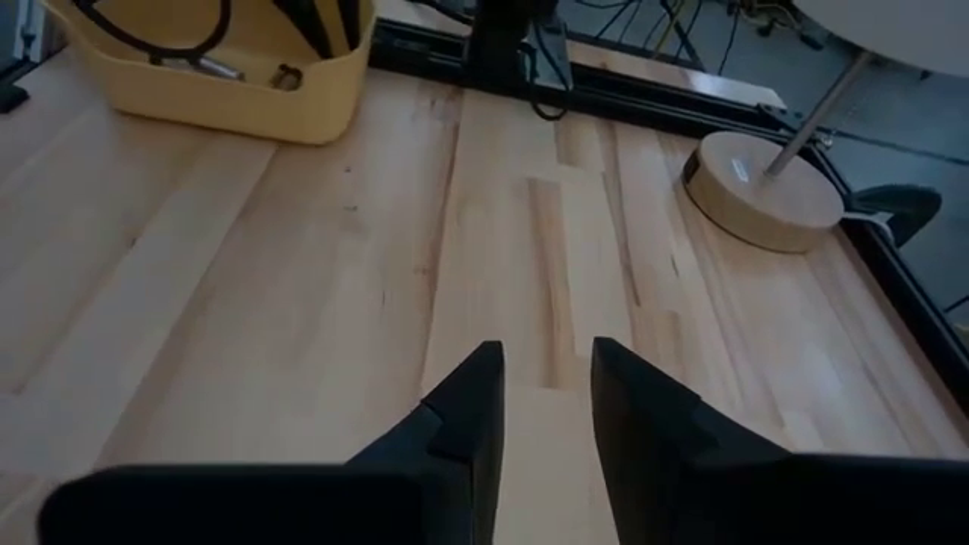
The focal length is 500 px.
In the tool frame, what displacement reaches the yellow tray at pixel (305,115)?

Left by 5.9 inches, up by 1.5 inches and forward by 11.6 inches

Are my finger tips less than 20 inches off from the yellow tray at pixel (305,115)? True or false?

True

